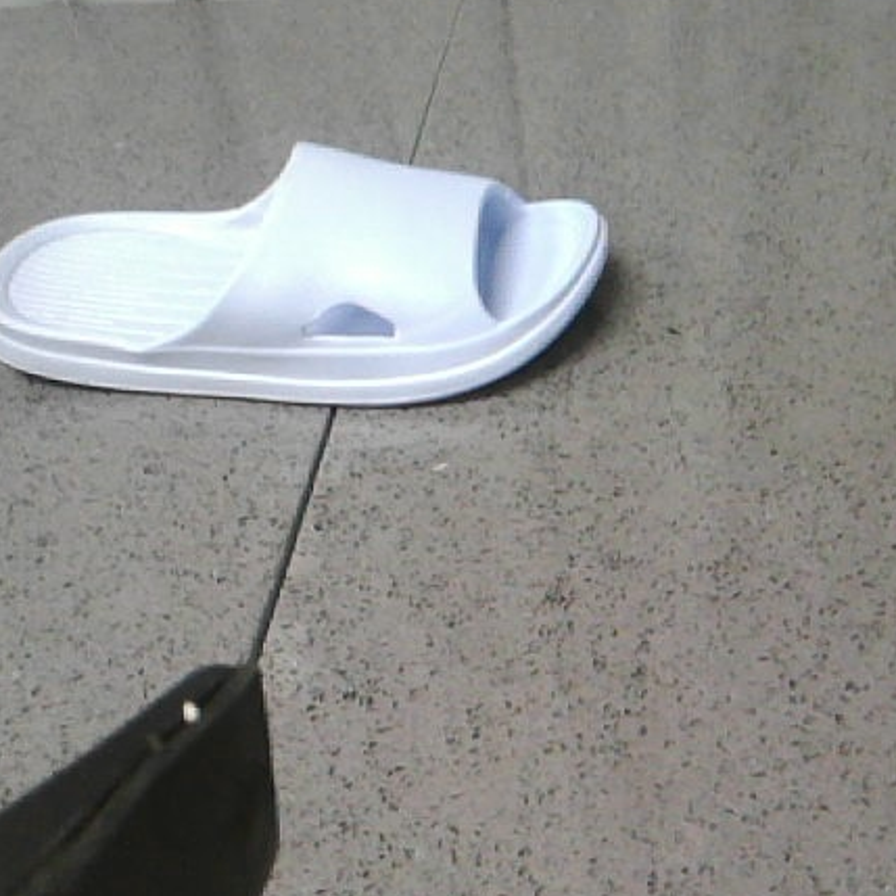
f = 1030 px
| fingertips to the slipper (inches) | 10.6 |
